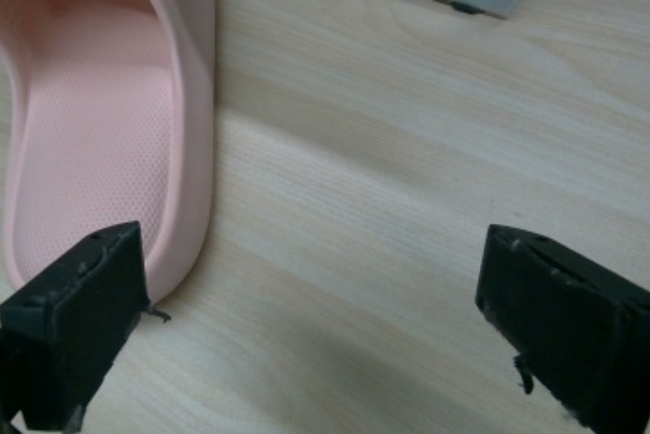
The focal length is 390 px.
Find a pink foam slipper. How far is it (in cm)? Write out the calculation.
Pixel: (109, 58)
Endpoints: (9, 150), (212, 150)
Span in pixels = 212 - 9 = 203 px
Physical span ≈ 9.0 cm
Distance from the camera = focal length × physical span / span in pixels = 390 × 9.0 / 203 = 17.3 cm
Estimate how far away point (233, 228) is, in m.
0.175
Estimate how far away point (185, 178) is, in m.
0.159
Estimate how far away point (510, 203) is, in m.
0.160
